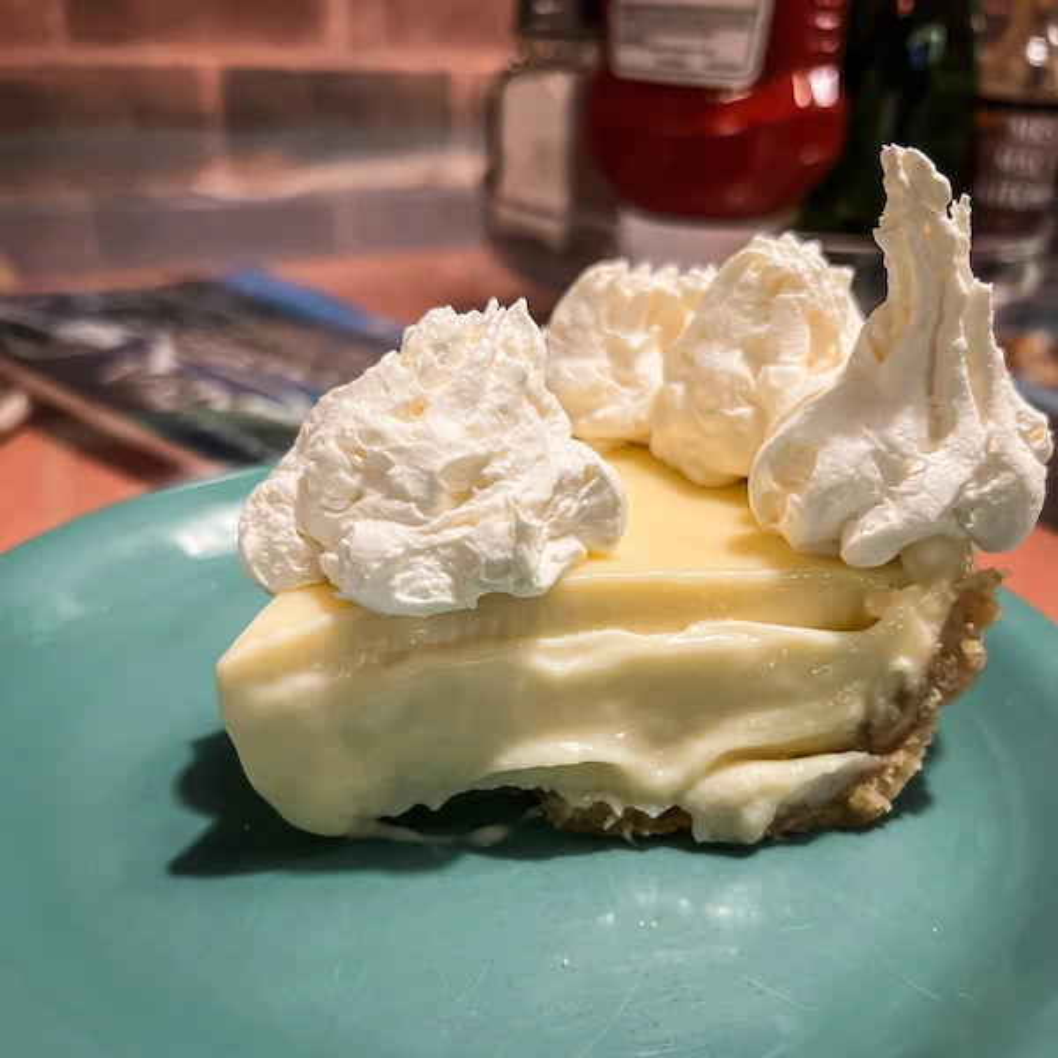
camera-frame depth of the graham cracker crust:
25.5 cm
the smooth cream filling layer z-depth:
24.5 cm
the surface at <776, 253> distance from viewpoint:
26.5 cm
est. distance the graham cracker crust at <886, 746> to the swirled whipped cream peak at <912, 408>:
5.1 cm
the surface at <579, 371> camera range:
28.1 cm
